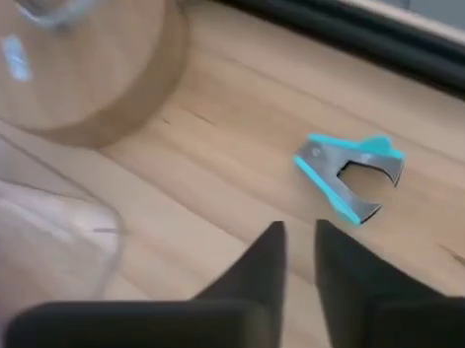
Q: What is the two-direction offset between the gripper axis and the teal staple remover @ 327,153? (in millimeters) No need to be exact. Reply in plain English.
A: For a straight-on approach to the teal staple remover @ 327,153, shift the end effector 22 mm right and 5 mm up.
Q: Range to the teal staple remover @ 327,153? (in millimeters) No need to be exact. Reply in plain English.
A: Relative to the camera, the teal staple remover @ 327,153 sits at a depth of 185 mm.
